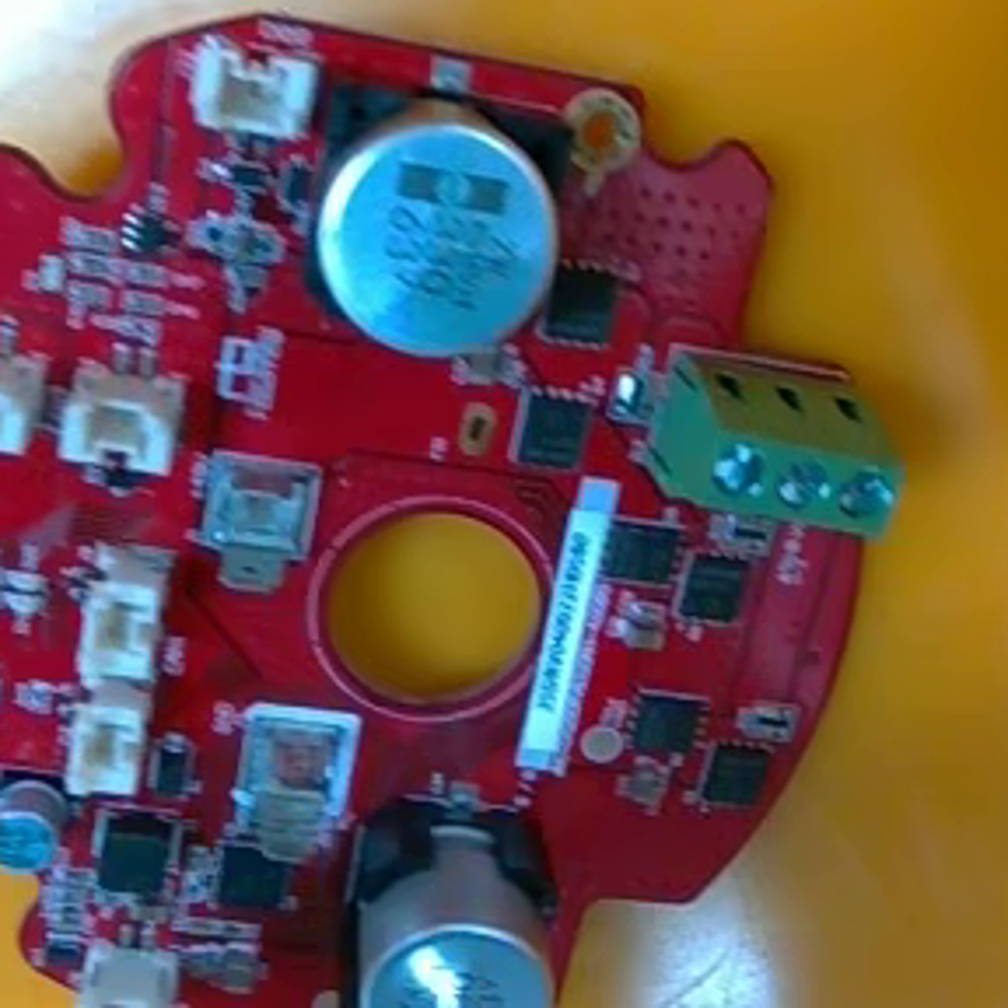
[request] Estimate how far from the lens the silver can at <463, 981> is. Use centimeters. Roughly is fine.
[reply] 11 cm
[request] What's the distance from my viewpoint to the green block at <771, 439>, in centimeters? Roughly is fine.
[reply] 10 cm
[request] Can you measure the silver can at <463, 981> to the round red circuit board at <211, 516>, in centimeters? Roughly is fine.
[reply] 4 cm
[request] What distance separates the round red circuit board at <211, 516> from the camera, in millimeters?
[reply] 112 mm
